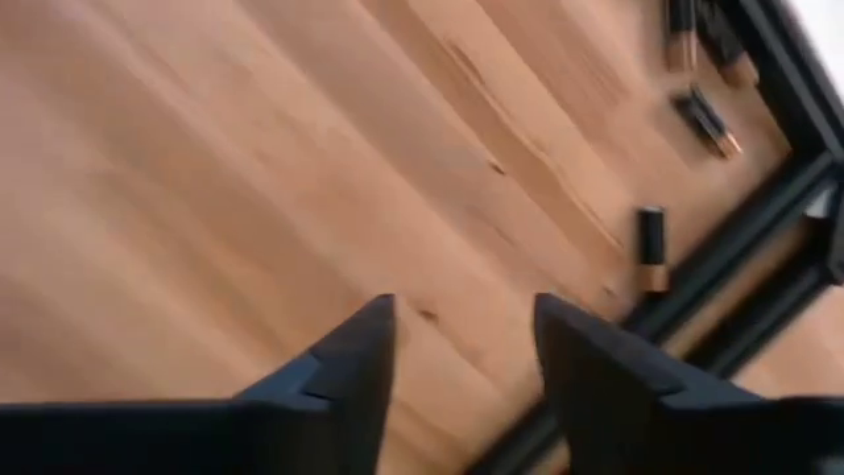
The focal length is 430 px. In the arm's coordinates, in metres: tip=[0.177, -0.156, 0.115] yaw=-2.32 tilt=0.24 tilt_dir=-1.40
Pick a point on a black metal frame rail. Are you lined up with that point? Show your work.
Black metal frame rail: at (795, 87)
Spot straight below the gripper: (415, 234)
Gap right in the image ≈ 0.206 m
Gap up in the image ≈ 0.080 m
Image right, in the arm's axes = (cos(yaw), sin(yaw)) = (cos(-2.32), sin(-2.32)) = (-0.681, -0.732)
Image up, in the arm's axes = (-sin(yaw), cos(yaw)) = (0.732, -0.681)
Move = gap right * image right + gap up * image up = 0.206 * (-0.681, -0.732) + 0.080 * (0.732, -0.681) = (-0.082, -0.205) m
Goal = tip + move = (0.177, -0.156) + (-0.082, -0.205) = (0.095, -0.361) m
Length of the move = sqrt((-0.082)^2 + (-0.205)^2) = 0.221 m
Lined up (within 0.02 m)? 0.221 >= 0.02, so no
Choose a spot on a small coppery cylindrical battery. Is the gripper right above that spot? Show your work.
Small coppery cylindrical battery: at (652, 213)
Spot straight below the gripper: (415, 234)
Gap right in the image ≈ 0.136 m
Gap up in the image ≈ 0.010 m
Image right, in the arm's axes = (cos(yaw), sin(yaw)) = (cos(-2.32), sin(-2.32)) = (-0.681, -0.732)
Image up, in the arm's axes = (-sin(yaw), cos(yaw)) = (0.732, -0.681)
Move = gap right * image right + gap up * image up = 0.136 * (-0.681, -0.732) + 0.010 * (0.732, -0.681) = (-0.085, -0.106) m
Goal = tip + move = (0.177, -0.156) + (-0.085, -0.106) = (0.092, -0.262) m
Length of the move = sqrt((-0.085)^2 + (-0.106)^2) = 0.136 m
Lined up (within 0.02 m)? 0.136 >= 0.02, so no
